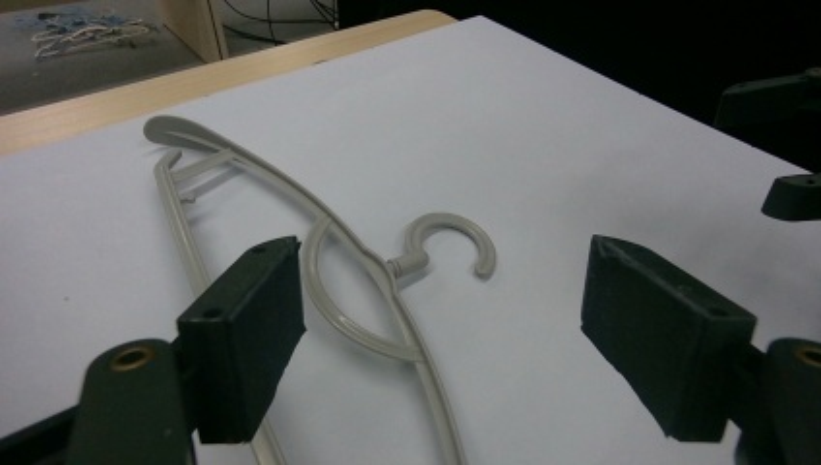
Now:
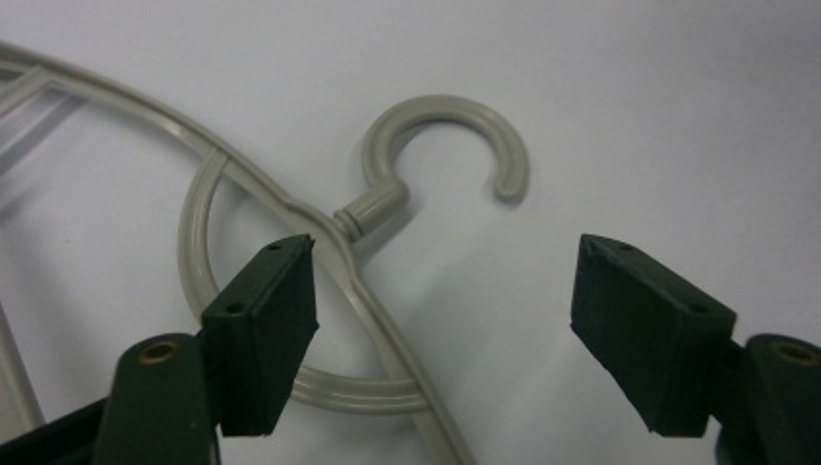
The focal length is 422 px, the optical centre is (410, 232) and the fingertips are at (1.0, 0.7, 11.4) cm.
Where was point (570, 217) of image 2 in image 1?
[519, 293]
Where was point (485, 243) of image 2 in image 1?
[466, 296]
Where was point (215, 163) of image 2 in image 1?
[325, 221]
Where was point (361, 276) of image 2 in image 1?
[399, 294]
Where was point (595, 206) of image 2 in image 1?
[535, 288]
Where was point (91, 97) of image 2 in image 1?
[250, 170]
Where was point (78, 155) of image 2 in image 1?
[236, 201]
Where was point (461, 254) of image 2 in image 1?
[452, 299]
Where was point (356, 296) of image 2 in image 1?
[393, 301]
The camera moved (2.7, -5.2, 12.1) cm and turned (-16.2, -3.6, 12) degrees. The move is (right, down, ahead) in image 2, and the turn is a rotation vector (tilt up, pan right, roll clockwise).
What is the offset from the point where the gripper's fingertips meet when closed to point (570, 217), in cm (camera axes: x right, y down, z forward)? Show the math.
Same point in image 1: (519, 293)
Lens distortion: small
With the camera's turn undone = (519, 293) rotated by (16.2, 3.6, -12) degrees = (547, 146)
Shift in y = 146 − 217 = -71 px
Pixels from centre = 146 − 232 = -86 px
Depth = (focal length × move down − pixels from centre × move ahead) ÷ shift = (422 × (-5.2) − (-86) × 12.1) ÷ (-71) = (-2194.4 − (-1040.6)) ÷ (-71) = -1153.8 ÷ (-71) = 16.3 cm
Right of the camera = (x − centre x) × depth ÷ focal length = (570 − 410) × 16.3 ÷ 422 = 6.2 cm
Down from the camera = (y − centre y) × depth ÷ focal length = (217 − 232) × 16.3 ÷ 422 = -0.6 cm
From the fingertips = (right, down, depth) − fingertips = (6.2, -0.6, 16.3) − (1.0, 0.7, 11.4) = (5.2, -1.3, 4.9) cm
Is that point where the fingertips would close? no
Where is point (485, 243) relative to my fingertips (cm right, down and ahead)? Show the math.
Same point in image 1: (466, 296)
Lens distortion: small
With the camera's turn undone = (466, 296) rotated by (16.2, 3.6, -12) degrees = (493, 161)
Shift in y = 161 − 243 = -82 px
Pixels from centre = 161 − 232 = -71 px
Depth = (focal length × move down − pixels from centre × move ahead) ÷ shift = (422 × (-5.2) − (-71) × 12.1) ÷ (-82) = (-2194.4 − (-859.1)) ÷ (-82) = -1335.3 ÷ (-82) = 16.3 cm
Right of the camera = (x − centre x) × depth ÷ focal length = (485 − 410) × 16.3 ÷ 422 = 2.9 cm
Down from the camera = (y − centre y) × depth ÷ focal length = (243 − 232) × 16.3 ÷ 422 = 0.4 cm
From the fingertips = (right, down, depth) − fingertips = (2.9, 0.4, 16.3) − (1.0, 0.7, 11.4) = (1.9, -0.3, 4.9) cm
Is that point where the fingertips would close? no
